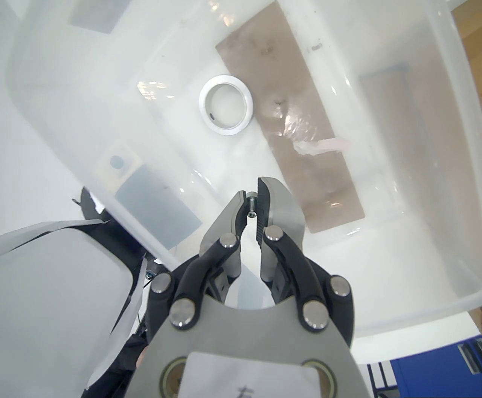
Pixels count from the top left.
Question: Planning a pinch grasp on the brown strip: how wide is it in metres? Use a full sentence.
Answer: Edge to edge, the brown strip spans 0.057 m.

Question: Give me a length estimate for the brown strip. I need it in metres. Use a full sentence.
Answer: End to end, the brown strip spans about 0.217 m.

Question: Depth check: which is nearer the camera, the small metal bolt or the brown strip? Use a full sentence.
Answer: In the comparison between the small metal bolt and the brown strip, the closer to the camera is the small metal bolt.

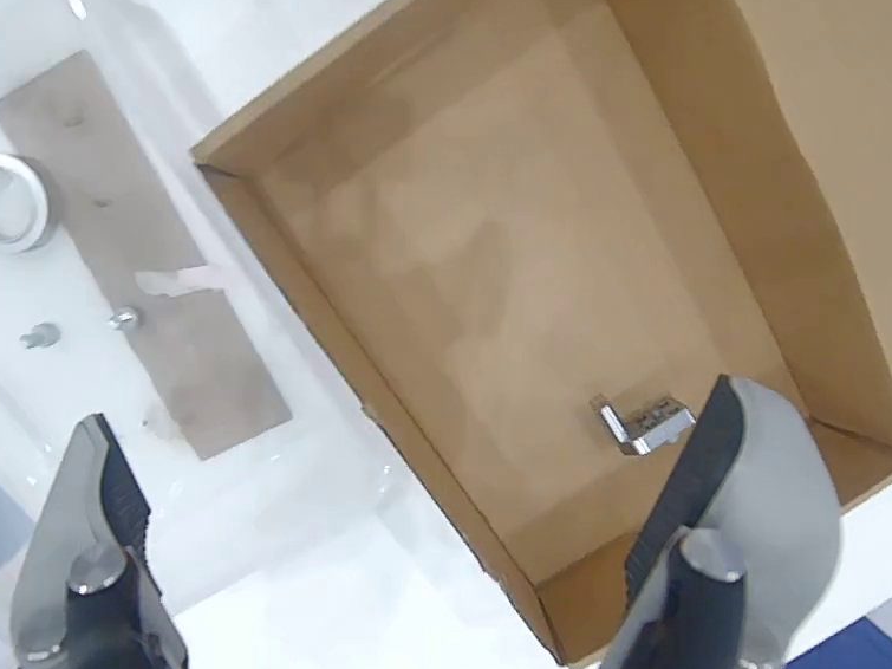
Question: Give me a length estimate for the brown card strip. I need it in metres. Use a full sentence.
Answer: End to end, the brown card strip spans about 0.218 m.

